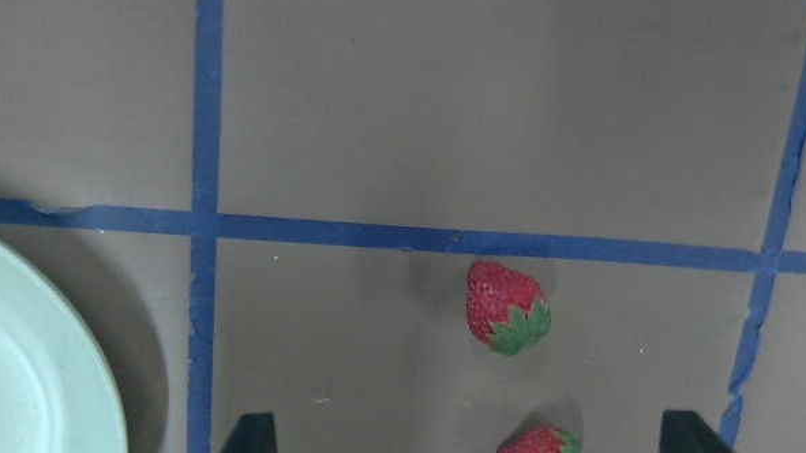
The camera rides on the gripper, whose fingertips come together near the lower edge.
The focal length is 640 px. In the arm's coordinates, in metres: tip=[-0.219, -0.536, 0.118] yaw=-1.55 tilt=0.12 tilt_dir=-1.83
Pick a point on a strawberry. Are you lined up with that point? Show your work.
Strawberry: at (508, 311)
Going straight down, the gripper lands at: (424, 307)
Error right in the picture ≈ 0.030 m
Error up in the picture ≈ 0.004 m
Picture right, in the arm's axes = (cos(yaw), sin(yaw)) = (cos(-1.55), sin(-1.55)) = (0.021, -1.000)
Picture up, in the arm's axes = (-sin(yaw), cos(yaw)) = (1.000, 0.021)
Move = error right × picture right + error up × picture up = 0.030 × (0.021, -1.000) + 0.004 × (1.000, 0.021) = (0.005, -0.030) m
Goal = tip + move = (-0.219, -0.536) + (0.005, -0.030) = (-0.214, -0.566) m
Length of the move = √(0.005² + (-0.030)²) = 0.030 m
Lined up (within 0.02 m)? 0.030 ≥ 0.02, so no
